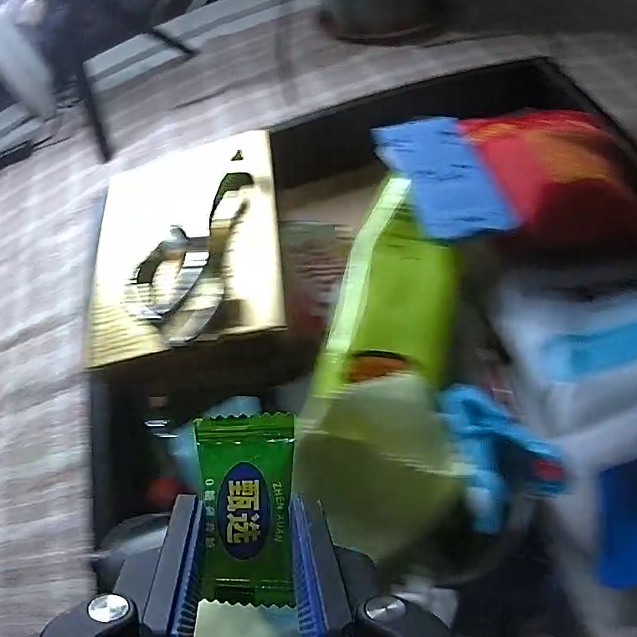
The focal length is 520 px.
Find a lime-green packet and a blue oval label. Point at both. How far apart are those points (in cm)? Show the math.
Lime-green packet: at (245, 454), depth ≈ 12.5 cm
Blue oval label: at (245, 496), depth ≈ 12.1 cm
Offset across the image ≈ 1.0 cm
Depth offset = 12.5 - 12.1 = 0.4 cm
Straight-line distance = sqrt(offset across the image^2 + depth offset^2) = sqrt(1.0^2 + 0.4^2) = 1.1 cm
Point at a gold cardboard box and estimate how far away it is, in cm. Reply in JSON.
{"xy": [152, 197], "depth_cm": 25.5}
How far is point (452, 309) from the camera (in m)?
0.177
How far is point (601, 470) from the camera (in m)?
0.136
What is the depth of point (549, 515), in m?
0.153
